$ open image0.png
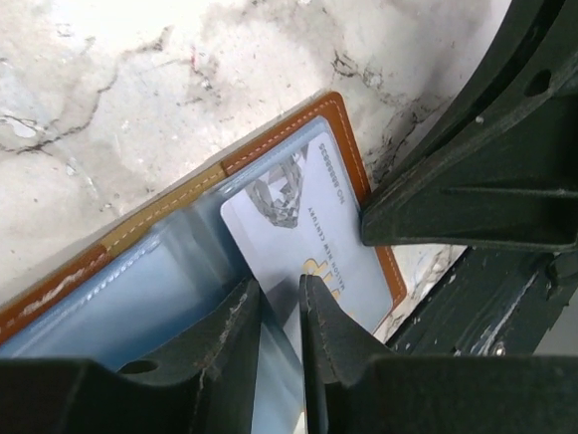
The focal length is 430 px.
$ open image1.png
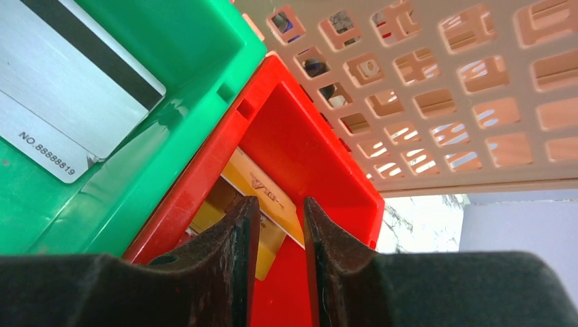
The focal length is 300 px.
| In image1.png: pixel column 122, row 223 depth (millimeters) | 86 |
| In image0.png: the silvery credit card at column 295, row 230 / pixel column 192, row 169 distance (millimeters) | 41 |
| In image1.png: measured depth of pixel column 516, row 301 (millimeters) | 30 |
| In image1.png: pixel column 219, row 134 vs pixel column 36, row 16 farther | pixel column 36, row 16 |
